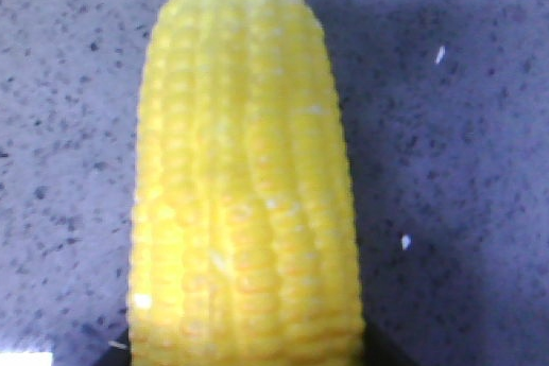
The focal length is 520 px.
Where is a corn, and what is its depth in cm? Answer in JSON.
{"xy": [245, 310], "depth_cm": 8.3}
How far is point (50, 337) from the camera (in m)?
0.138
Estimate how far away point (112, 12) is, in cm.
14.0
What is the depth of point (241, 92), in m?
0.091
